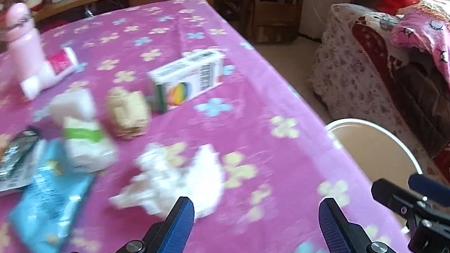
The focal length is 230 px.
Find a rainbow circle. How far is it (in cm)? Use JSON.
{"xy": [178, 93], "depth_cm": 27.4}
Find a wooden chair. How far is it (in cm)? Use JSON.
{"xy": [276, 14], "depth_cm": 128.5}
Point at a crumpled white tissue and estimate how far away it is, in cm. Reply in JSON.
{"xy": [173, 179], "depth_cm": 18.5}
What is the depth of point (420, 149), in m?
0.595
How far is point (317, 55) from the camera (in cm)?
99.2
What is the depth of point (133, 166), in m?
0.220
